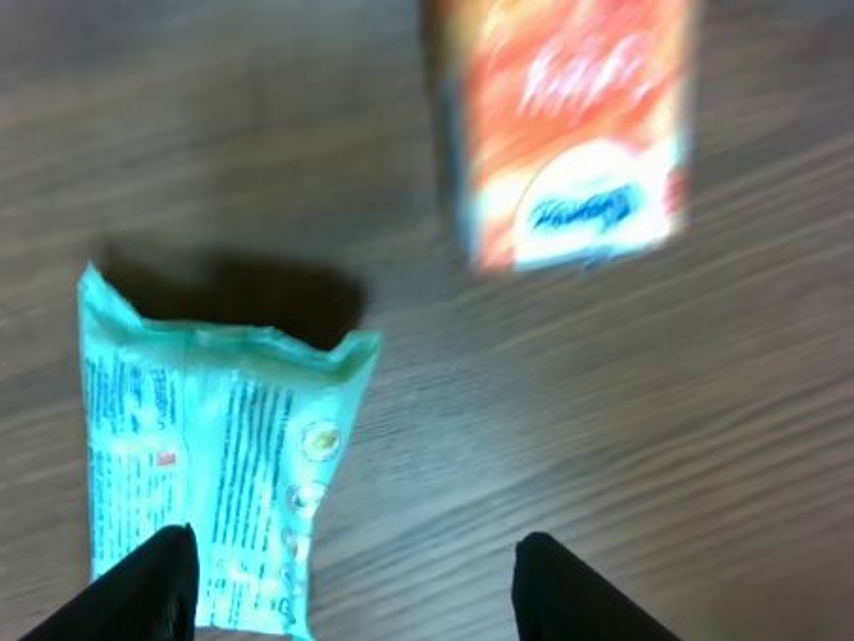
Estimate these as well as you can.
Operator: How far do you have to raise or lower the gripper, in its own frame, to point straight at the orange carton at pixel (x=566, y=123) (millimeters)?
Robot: 58 mm up
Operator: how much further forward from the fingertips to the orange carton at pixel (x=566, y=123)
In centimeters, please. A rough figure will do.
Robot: About 7 cm
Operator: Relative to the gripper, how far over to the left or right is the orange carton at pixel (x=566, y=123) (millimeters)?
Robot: 46 mm right
